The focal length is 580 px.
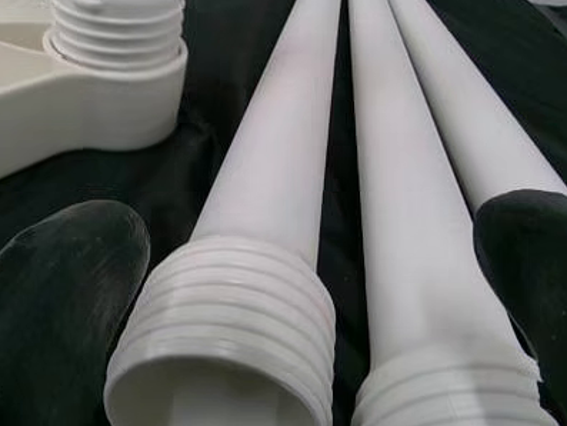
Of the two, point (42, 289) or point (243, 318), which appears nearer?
point (42, 289)

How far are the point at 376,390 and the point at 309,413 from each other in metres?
0.013

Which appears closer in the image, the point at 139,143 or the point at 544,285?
the point at 544,285

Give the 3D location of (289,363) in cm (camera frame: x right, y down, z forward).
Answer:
(0.1, 2.6, 10.4)

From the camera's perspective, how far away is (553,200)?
92 millimetres

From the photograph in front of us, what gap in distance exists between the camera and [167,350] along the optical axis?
10.2cm

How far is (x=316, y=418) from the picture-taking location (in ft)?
0.355

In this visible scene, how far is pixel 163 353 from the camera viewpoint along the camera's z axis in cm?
10.2

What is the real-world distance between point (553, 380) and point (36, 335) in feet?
0.225

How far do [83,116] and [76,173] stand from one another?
0.061 feet

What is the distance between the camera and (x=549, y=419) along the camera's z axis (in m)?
0.097

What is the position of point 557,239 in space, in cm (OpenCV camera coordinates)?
(3.8, 0.4, 8.1)

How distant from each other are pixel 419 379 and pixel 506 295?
0.024 m

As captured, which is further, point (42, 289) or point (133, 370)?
point (133, 370)

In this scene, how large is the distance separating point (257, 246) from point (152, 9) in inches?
3.80

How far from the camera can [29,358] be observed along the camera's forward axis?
6.2cm

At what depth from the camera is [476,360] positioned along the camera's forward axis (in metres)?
0.108

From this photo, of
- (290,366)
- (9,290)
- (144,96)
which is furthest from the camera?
(144,96)

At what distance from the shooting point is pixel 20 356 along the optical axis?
2.41 inches

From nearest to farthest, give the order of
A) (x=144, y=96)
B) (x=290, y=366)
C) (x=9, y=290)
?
(x=9, y=290) < (x=290, y=366) < (x=144, y=96)

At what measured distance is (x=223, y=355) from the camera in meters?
0.101

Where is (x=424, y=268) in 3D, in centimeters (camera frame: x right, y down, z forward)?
(3.3, 1.3, 13.8)

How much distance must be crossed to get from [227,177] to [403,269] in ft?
0.171
